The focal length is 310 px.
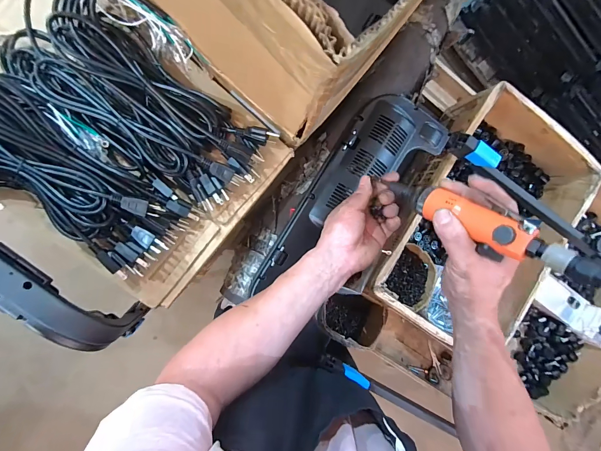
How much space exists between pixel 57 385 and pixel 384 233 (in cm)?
162.0

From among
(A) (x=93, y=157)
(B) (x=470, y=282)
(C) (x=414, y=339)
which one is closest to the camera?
(B) (x=470, y=282)

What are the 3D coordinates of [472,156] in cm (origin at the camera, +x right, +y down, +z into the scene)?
(31.5, -12.6, 56.9)

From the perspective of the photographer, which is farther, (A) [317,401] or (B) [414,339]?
(B) [414,339]

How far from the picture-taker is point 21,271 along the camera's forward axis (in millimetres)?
339

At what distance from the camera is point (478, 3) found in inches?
50.65

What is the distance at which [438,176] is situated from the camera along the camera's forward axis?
2.060 feet

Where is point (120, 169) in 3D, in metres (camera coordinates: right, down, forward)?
(-0.266, -0.083, 0.458)

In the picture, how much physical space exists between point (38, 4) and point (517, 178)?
99.3cm

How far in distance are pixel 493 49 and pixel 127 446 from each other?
1.811 m

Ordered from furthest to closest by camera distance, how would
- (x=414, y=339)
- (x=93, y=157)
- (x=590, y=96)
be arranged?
(x=590, y=96) → (x=414, y=339) → (x=93, y=157)

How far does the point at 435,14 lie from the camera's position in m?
0.600

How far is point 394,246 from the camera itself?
623 millimetres

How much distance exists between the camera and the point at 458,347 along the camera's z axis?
0.393 m

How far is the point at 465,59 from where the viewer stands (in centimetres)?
144.7

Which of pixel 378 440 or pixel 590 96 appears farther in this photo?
pixel 590 96

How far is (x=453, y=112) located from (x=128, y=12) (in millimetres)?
712

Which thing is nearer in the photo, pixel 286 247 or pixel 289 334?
pixel 289 334

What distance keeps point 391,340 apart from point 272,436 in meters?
0.614

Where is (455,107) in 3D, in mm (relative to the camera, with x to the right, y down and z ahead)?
(394, -299, 787)

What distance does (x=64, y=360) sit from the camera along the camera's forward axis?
1354 millimetres

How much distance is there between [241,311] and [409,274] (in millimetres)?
497

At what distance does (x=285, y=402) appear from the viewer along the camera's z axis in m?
0.378
